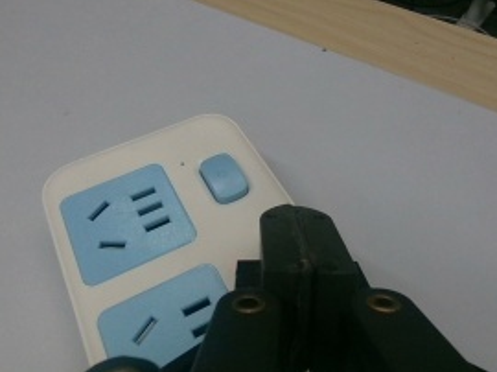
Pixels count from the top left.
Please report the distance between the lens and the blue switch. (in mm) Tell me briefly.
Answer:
Roughly 127mm from the viewpoint.
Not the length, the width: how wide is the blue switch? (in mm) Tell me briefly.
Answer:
roughly 12mm
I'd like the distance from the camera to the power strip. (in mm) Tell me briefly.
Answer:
It's roughly 115mm from the lens.
